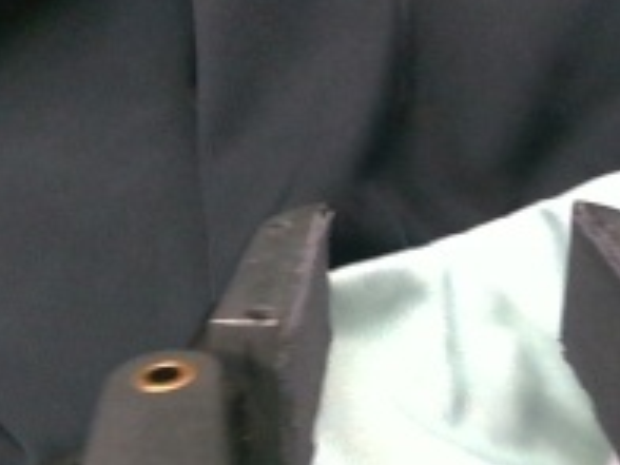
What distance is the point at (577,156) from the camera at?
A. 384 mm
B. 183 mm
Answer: B. 183 mm
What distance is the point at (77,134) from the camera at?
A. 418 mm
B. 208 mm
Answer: B. 208 mm
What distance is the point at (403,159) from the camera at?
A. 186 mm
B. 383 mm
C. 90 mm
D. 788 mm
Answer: A. 186 mm
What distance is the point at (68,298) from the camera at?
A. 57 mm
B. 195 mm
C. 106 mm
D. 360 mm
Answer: B. 195 mm
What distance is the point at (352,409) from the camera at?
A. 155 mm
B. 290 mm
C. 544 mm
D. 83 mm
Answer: A. 155 mm
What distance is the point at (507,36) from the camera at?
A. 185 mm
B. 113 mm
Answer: A. 185 mm
